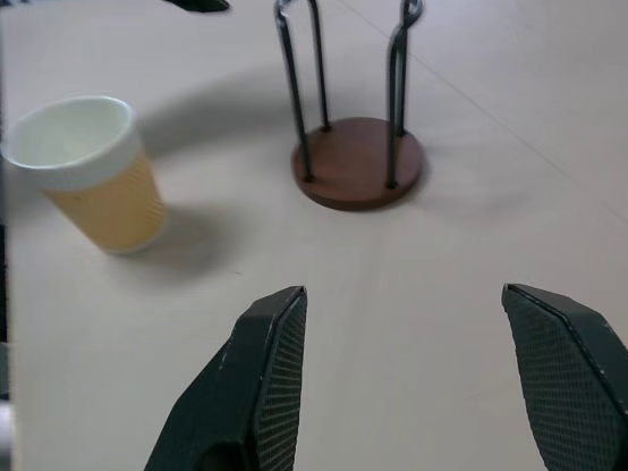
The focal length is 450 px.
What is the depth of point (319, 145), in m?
0.372
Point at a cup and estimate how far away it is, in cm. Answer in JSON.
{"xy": [79, 145], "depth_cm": 28.4}
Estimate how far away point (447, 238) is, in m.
0.316
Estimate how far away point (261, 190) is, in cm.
35.2
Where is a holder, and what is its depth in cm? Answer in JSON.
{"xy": [368, 159], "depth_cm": 35.9}
